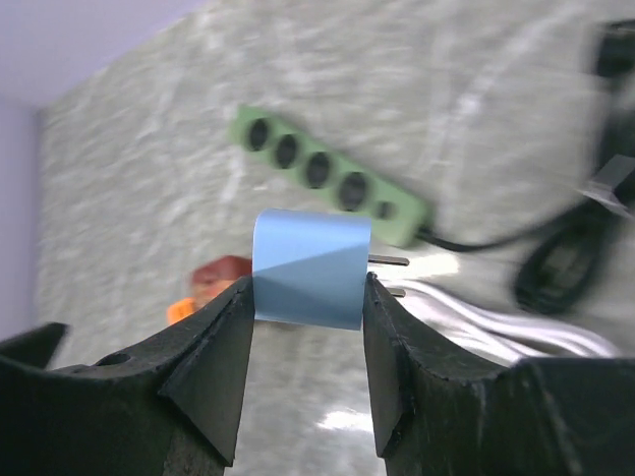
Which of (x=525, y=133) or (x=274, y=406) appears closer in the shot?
(x=525, y=133)

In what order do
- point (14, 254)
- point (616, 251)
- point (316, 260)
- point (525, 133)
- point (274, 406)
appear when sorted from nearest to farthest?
point (316, 260) < point (616, 251) < point (525, 133) < point (274, 406) < point (14, 254)

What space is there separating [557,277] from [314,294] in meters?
0.217

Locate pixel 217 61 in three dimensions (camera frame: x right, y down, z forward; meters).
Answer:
(-0.131, -0.231, 0.521)

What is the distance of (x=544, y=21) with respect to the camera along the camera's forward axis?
1.056ft

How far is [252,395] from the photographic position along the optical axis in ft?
1.397

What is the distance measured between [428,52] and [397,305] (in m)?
0.333

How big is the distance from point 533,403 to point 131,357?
0.231 feet

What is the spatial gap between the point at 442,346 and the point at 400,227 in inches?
10.06

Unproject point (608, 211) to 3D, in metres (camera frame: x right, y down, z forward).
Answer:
(0.193, -0.018, 0.261)

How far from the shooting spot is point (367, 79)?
401mm

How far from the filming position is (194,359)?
8.1 cm

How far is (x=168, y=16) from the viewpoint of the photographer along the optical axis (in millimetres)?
574

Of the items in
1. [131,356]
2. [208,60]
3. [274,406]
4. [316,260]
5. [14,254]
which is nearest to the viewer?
[131,356]

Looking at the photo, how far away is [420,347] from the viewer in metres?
0.082

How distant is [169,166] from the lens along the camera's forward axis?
545mm

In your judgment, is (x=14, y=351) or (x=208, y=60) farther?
(x=208, y=60)

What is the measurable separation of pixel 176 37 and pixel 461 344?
1.816 ft

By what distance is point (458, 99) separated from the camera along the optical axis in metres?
0.351

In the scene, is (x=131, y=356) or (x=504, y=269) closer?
(x=131, y=356)

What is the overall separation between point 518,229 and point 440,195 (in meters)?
0.070

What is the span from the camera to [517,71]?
328 millimetres

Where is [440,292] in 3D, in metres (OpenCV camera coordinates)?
(0.097, 0.043, 0.314)
